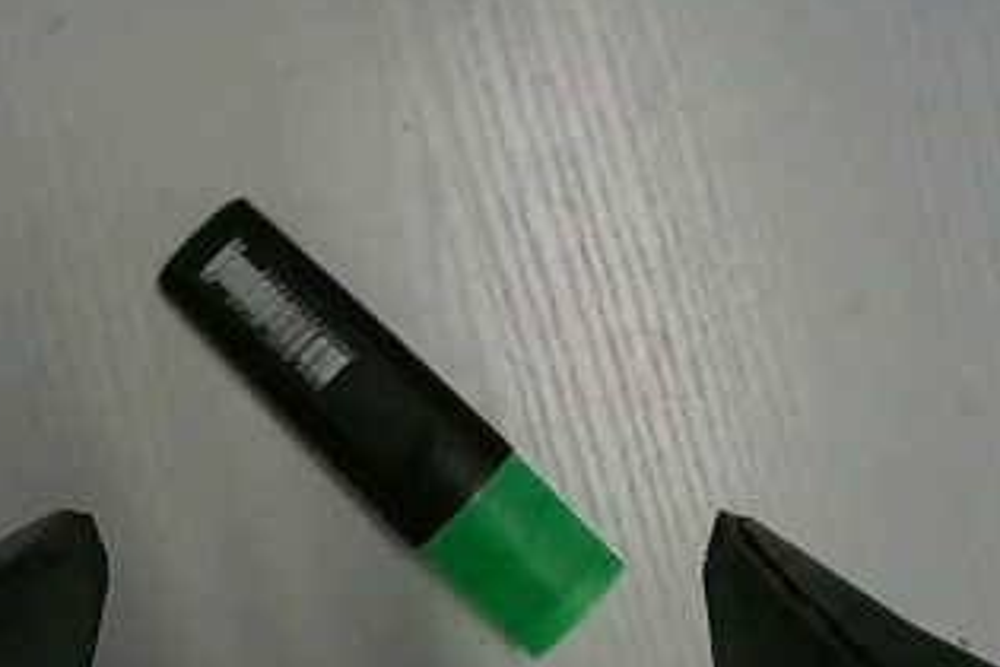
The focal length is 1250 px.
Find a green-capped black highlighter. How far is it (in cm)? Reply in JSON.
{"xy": [442, 478], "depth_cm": 23.7}
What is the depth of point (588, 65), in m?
0.256
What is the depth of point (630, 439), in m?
0.256
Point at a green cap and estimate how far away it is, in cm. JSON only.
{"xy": [512, 551], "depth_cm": 23.8}
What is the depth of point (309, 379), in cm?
23.7
